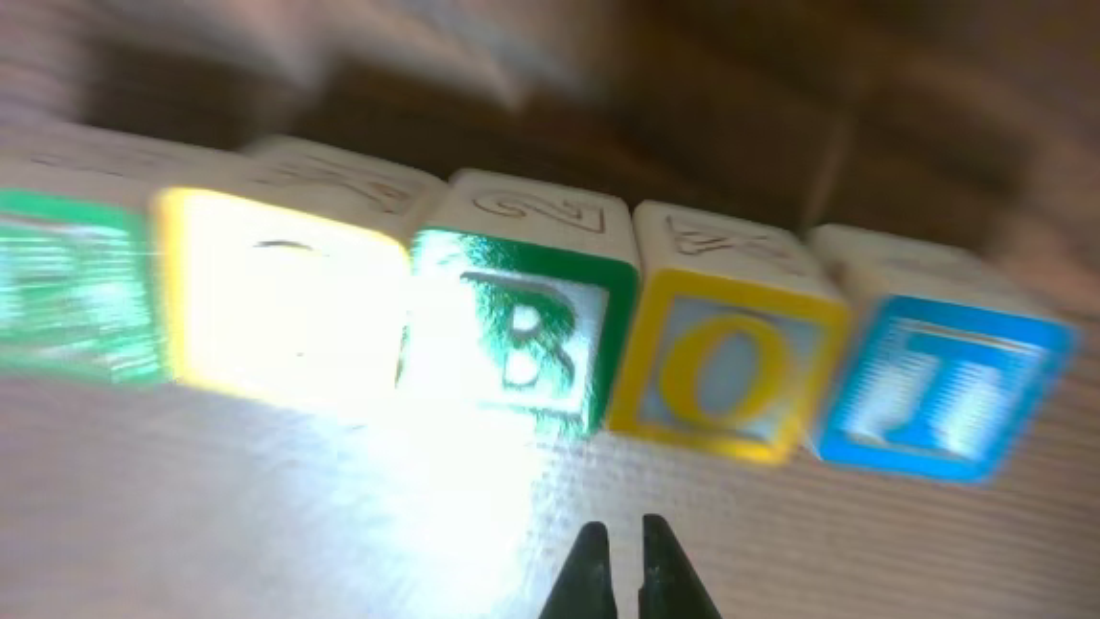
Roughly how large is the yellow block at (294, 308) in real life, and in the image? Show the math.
Physical span ~ 3.1 cm
Endpoints: (166, 280), (401, 332)
Span in the image = sqrt((401 - 166)**2 + (332 - 280)**2) = 241 px
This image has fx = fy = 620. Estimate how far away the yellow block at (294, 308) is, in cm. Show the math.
Depth = focal length * physical span / span in the image = 620 * 3.1 / 241 = 8.0 cm
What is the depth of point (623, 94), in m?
0.100
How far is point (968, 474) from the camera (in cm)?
10.0
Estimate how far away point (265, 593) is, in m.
0.154
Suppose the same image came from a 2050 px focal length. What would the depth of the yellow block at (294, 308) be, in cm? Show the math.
Depth = focal length * physical span / span in the image = 2050 * 3.1 / 241 = 26.4 cm
